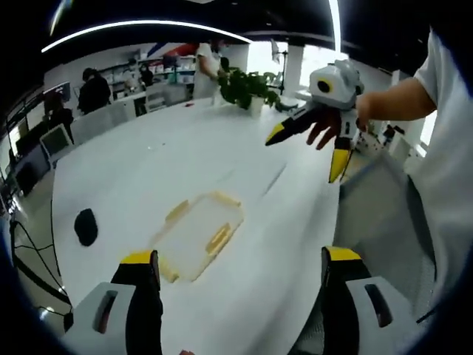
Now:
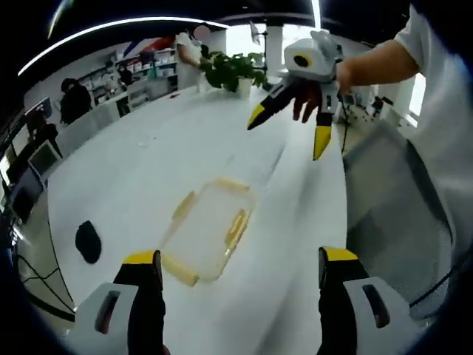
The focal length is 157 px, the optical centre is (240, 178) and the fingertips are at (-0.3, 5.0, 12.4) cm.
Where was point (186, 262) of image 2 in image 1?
[171, 261]
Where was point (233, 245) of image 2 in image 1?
[214, 254]
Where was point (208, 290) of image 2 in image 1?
[186, 289]
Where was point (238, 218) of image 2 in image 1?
[222, 231]
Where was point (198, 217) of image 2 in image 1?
[188, 224]
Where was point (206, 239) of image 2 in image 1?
[191, 245]
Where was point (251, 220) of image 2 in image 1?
[236, 233]
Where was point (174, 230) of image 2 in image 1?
[165, 232]
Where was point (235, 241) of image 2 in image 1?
[216, 250]
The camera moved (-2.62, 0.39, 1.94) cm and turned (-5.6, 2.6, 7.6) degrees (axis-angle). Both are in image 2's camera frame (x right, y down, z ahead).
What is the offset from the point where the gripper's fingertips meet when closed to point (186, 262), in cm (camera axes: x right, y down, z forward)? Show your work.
In image 1: (171, 261)
Lens distortion: too large to triangulate
Estimated depth ≈ 20.1 cm
Right of the camera ≈ -8.0 cm
Down from the camera ≈ 12.5 cm
Offset = (right, down, depth) - fingertips = (-8.0, 12.5, 20.1) - (-0.3, 5.0, 12.4) = (-7.7, 7.5, 7.7) cm
Between the fingers? no
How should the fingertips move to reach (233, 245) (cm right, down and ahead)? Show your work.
In image 1: (214, 254)
Lens distortion: too large to triangulate
Estimated depth ≈ 21.6 cm
Right of the camera ≈ -1.0 cm
Down from the camera ≈ 9.9 cm
Offset = (right, down, depth) - fingertips = (-1.0, 9.9, 21.6) - (-0.3, 5.0, 12.4) = (-0.7, 4.9, 9.2) cm
Between the fingers? no
